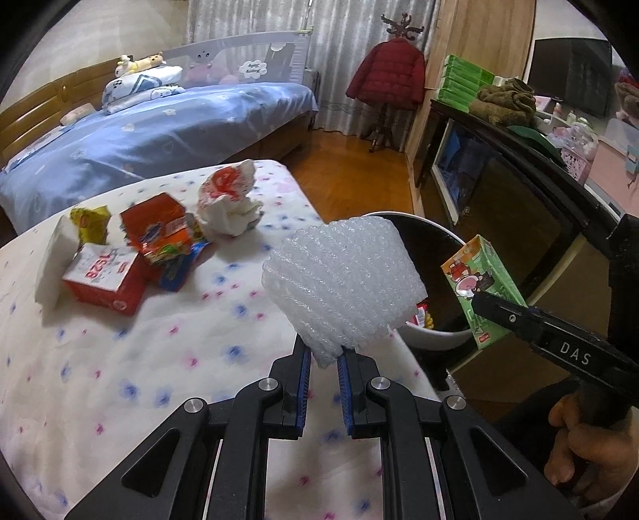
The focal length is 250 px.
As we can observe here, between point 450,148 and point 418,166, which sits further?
point 418,166

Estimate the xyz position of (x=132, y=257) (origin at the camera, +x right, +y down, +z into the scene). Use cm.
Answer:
(-14.9, -1.4, 15.1)

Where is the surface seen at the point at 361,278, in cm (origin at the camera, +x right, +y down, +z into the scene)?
(1.7, 0.2, 10.5)

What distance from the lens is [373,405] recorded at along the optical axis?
70 millimetres

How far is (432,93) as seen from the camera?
1.223m

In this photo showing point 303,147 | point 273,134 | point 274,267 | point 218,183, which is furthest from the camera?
point 303,147

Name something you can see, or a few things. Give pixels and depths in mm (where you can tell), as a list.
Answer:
- dotted bedsheet (120,360): 124 mm
- white foam fruit net (344,286)
- crumpled white-red wrapper (230,200): 193 mm
- red box (106,280)
- bin (435,340): 206 mm
- white block (52,260)

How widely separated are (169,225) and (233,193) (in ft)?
0.205

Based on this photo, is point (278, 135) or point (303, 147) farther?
point (303, 147)

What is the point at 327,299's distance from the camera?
0.100 meters

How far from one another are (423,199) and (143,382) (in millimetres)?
1249

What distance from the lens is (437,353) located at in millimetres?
228

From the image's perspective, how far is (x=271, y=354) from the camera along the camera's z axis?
6.09 inches

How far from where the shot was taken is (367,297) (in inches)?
4.07

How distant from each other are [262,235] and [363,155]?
192.7 centimetres

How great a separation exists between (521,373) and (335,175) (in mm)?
1434

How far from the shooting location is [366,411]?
6.7 centimetres

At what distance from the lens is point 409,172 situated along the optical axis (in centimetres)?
167.9
